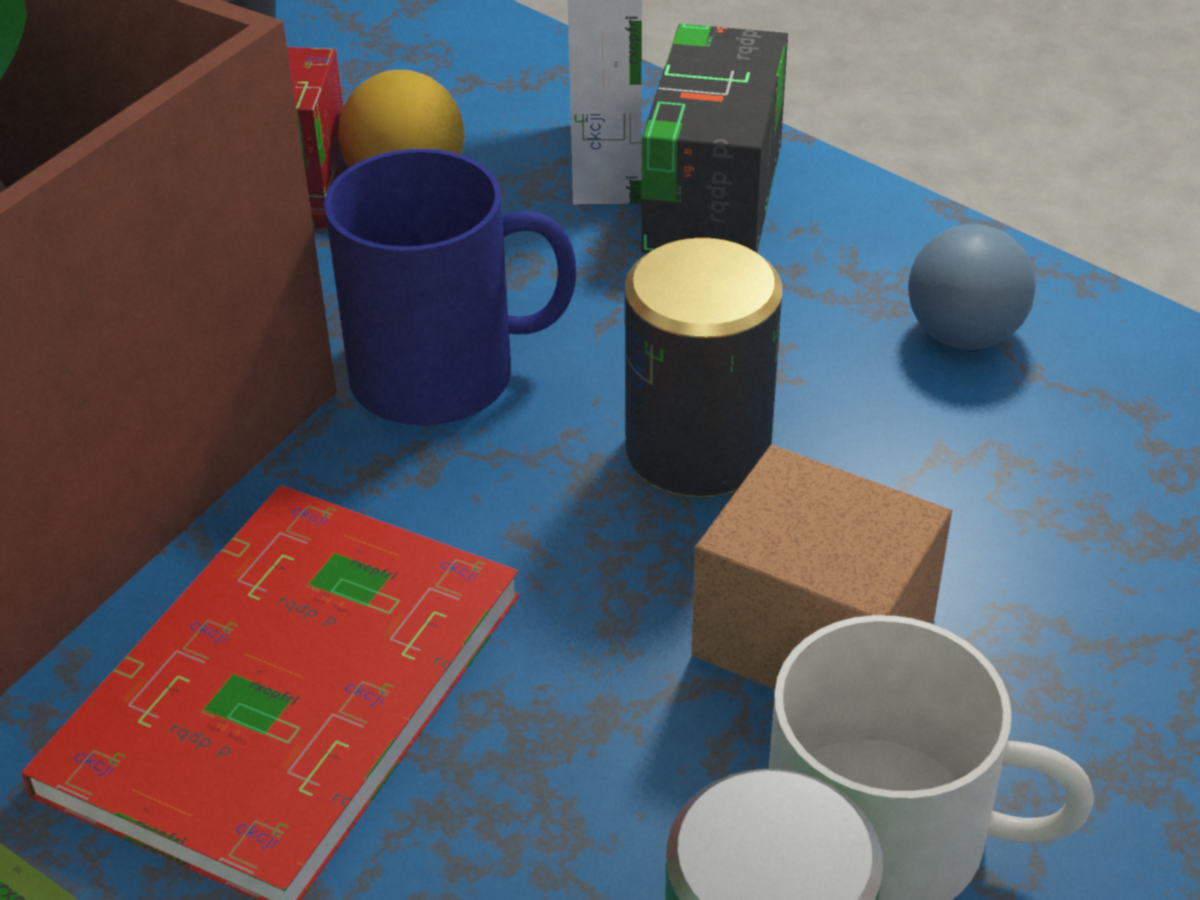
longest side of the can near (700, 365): 12.6 centimetres.
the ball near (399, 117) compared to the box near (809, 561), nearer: The box.
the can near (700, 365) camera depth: 84.8 centimetres.
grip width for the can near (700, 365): 7.2 centimetres.
